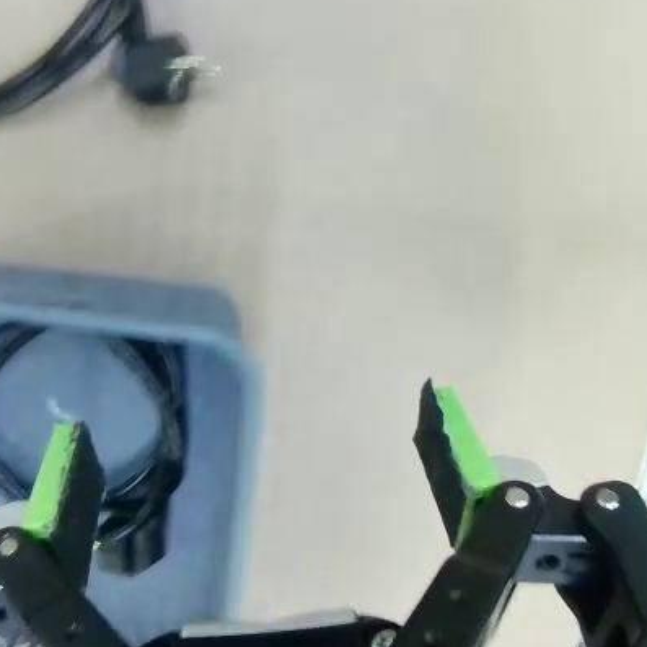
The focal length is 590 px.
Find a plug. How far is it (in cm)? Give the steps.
Pixel: (157, 72)
Edges: (129, 96), (185, 43)
Span in the image = sqrt((185 - 129)^2 + (96 - 43)^2) = 77 px
Real span: about 3.9 cm
Depth = focal length * real span / span in the image = 590 * 3.9 / 77 = 29.9 cm
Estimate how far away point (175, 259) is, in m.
0.329
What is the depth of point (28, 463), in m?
0.347
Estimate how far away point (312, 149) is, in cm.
32.1
